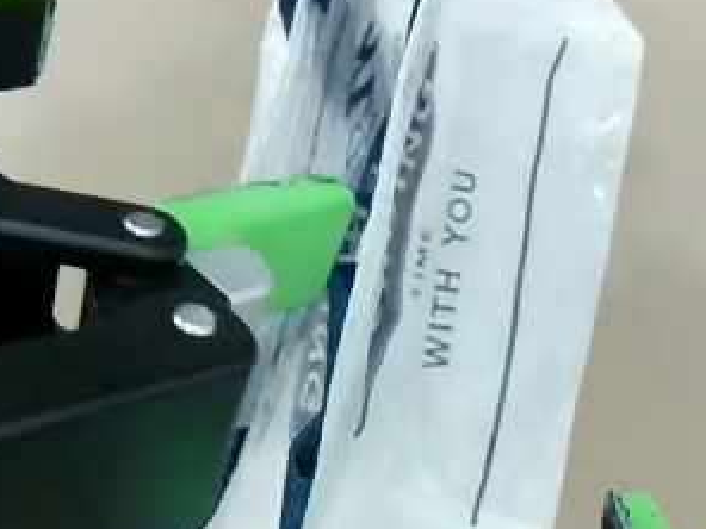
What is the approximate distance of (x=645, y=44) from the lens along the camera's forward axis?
37.1 cm

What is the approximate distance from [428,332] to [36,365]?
0.32 m

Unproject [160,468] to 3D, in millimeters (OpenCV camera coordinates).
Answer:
(-21, 21, 89)

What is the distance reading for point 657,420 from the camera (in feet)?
1.21

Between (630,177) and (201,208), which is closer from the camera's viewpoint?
(201,208)

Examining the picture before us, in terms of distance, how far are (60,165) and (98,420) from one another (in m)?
0.41

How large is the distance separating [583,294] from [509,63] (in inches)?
4.41

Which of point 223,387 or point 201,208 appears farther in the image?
point 201,208

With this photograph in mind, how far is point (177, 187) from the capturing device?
435 mm

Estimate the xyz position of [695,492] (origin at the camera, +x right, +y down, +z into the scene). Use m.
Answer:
(0.156, 0.103, 0.362)

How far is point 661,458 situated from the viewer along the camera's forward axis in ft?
1.20

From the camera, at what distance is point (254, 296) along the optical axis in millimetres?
108

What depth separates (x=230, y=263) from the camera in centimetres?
11.0

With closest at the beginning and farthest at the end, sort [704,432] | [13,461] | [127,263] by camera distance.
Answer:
[13,461], [127,263], [704,432]

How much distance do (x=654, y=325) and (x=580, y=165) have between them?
0.08 metres

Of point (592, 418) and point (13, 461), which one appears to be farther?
point (592, 418)

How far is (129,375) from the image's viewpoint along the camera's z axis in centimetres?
8.4

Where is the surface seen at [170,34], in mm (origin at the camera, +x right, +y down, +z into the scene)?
(-96, -122, 438)

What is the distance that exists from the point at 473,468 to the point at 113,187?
235 millimetres

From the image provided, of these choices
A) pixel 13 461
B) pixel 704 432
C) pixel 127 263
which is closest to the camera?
pixel 13 461

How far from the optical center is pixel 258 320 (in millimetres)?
111

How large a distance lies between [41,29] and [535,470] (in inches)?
11.83

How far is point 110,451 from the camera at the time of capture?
0.271 feet
